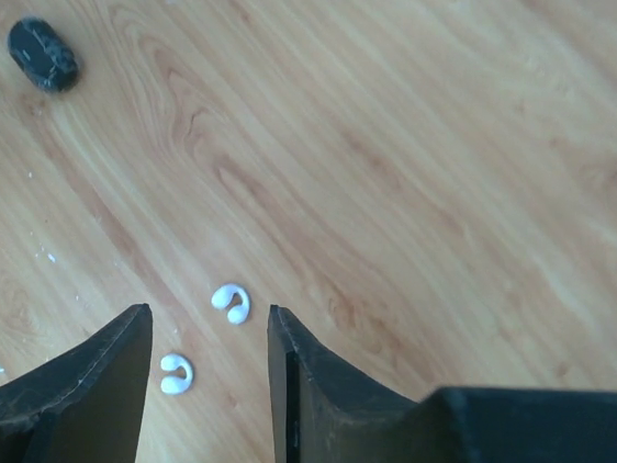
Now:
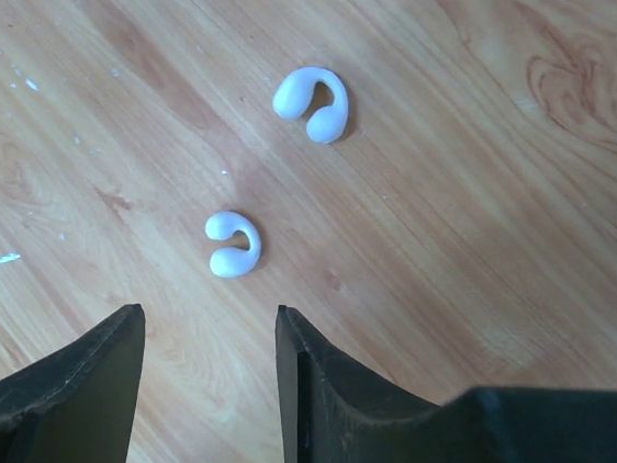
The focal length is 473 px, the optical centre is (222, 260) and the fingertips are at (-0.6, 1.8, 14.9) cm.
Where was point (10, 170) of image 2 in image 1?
[16, 308]
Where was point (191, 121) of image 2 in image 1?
[160, 299]
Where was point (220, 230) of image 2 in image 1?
[169, 365]
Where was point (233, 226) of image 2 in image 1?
[178, 363]
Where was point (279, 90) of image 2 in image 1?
[215, 292]
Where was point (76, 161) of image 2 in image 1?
[73, 311]
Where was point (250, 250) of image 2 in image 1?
[186, 379]
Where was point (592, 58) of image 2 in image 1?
[352, 304]
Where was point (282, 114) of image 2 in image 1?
[214, 305]
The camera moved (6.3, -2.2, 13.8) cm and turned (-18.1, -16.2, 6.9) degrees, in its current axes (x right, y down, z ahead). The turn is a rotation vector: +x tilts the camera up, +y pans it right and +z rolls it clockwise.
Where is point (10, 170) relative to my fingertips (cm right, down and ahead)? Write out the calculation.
In image 1: (16, 308)
Lens distortion: small
Corrected for the turn = (16, 308) rotated by (18.1, 16.2, -6.9) degrees = (158, 174)
Parallax in x = 158 - 10 = 148 px
Pixels from centre = 158 - 222 = -64 px
Depth = (focal length · move right - pixels from centre · move ahead) / parallax = (473 · 6.3 - (-64) · 13.8) / 148 = (2979.9 - (-883.2)) / 148 = 3863.1 / 148 = 26.1 cm
Right of the camera = (x - centre x) · depth / focal length = (10 - 222) · 26.1 / 473 = -11.7 cm
Down from the camera = (y - centre y) · depth / focal length = (170 - 260) · 26.1 / 473 = -5.0 cm
Offset = (right, down, depth) - fingertips = (-11.7, -5.0, 26.1) - (-0.6, 1.8, 14.9) = (-11.1, -6.8, 11.2) cm
Is that point where the fingertips would close? no
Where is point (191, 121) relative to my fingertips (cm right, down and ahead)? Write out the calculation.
In image 1: (160, 299)
Lens distortion: small
Corrected for the turn = (160, 299) rotated by (18.1, 16.2, -6.9) degrees = (292, 146)
Parallax in x = 292 - 191 = 101 px
Pixels from centre = 292 - 222 = 70 px
Depth = (focal length · move right - pixels from centre · move ahead) / parallax = (473 · 6.3 - 70 · 13.8) / 101 = (2979.9 - 966) / 101 = 2013.9 / 101 = 19.9 cm
Right of the camera = (x - centre x) · depth / focal length = (191 - 222) · 19.9 / 473 = -1.3 cm
Down from the camera = (y - centre y) · depth / focal length = (121 - 260) · 19.9 / 473 = -5.8 cm
Offset = (right, down, depth) - fingertips = (-1.3, -5.8, 19.9) - (-0.6, 1.8, 14.9) = (-0.7, -7.6, 5.0) cm
Is that point where the fingertips would close? no
